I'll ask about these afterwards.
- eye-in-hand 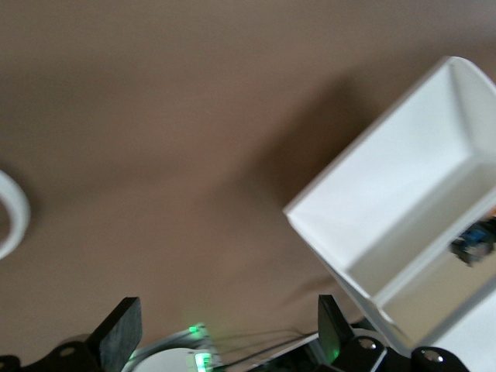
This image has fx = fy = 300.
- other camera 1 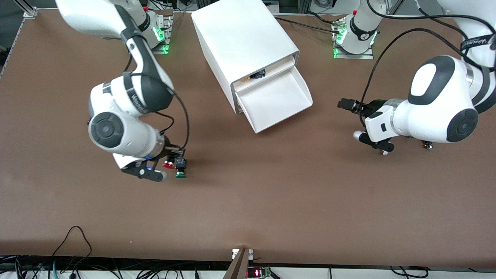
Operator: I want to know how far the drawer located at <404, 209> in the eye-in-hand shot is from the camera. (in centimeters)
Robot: About 42.2 cm
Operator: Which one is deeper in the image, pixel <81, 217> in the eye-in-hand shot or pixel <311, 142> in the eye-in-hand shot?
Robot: Pixel <311, 142> in the eye-in-hand shot
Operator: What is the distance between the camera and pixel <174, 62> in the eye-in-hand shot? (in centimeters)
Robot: About 36.4 cm
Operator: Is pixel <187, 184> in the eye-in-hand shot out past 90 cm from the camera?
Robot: No
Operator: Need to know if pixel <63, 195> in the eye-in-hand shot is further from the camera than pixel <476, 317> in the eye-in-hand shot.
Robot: Yes
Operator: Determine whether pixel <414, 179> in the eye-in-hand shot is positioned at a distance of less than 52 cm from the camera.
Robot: Yes
